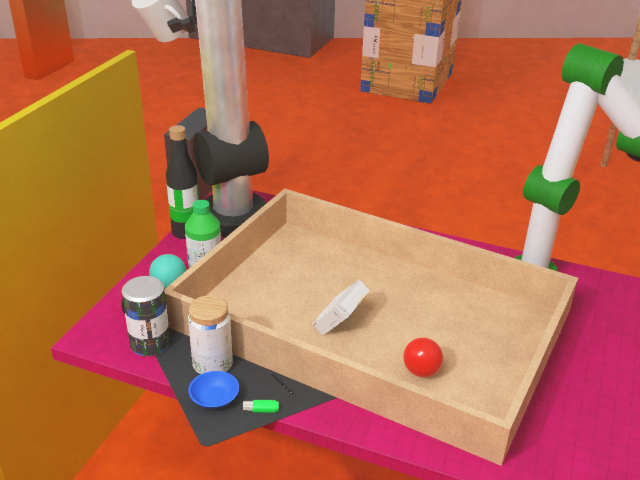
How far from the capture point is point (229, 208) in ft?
5.053

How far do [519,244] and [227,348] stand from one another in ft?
5.566

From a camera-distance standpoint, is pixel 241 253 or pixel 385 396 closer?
pixel 385 396

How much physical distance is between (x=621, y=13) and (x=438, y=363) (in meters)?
3.878

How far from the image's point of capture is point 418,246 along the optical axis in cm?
145.5

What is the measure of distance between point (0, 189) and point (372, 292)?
69.1cm

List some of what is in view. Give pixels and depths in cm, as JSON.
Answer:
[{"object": "ball", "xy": [167, 268], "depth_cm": 135.8}, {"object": "mug", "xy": [160, 17], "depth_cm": 157.6}]

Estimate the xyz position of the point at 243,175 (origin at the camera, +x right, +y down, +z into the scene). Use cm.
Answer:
(-15.1, -12.8, 150.7)

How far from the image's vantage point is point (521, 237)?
269.9cm

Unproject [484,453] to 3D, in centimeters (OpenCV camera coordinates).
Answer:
(23.5, 30.5, 108.8)

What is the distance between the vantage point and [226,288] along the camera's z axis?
4.601 feet

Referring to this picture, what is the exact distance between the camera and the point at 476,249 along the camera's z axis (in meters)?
1.399

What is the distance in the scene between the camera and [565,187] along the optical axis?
1293mm

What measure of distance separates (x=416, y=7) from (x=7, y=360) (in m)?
2.546

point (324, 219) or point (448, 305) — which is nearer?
point (448, 305)

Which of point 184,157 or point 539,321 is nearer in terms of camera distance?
point 539,321

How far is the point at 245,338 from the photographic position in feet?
4.018

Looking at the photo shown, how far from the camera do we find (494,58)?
415.9 centimetres
